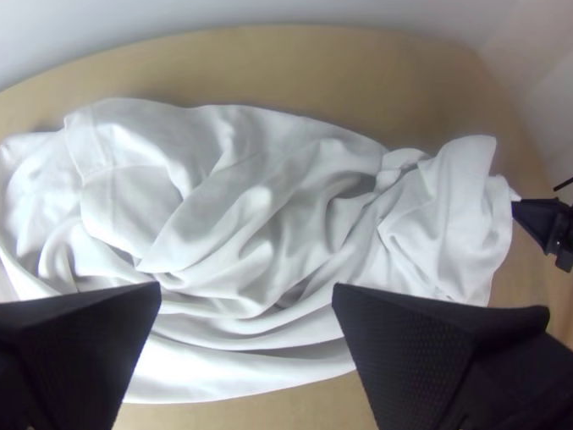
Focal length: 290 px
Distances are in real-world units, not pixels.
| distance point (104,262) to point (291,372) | 0.17 m |
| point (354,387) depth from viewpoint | 0.23 m |
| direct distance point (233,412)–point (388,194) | 0.23 m |
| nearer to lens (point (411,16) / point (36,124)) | point (36,124) |
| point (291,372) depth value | 0.21 m |
